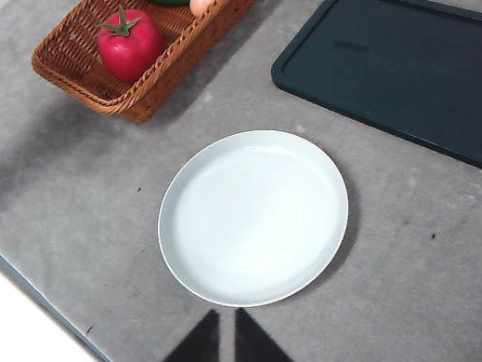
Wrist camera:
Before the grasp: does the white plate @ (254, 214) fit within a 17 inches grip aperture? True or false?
true
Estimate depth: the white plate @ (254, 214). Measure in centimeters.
Maybe 41.3 centimeters.
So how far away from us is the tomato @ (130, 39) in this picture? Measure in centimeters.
About 47.1 centimeters.
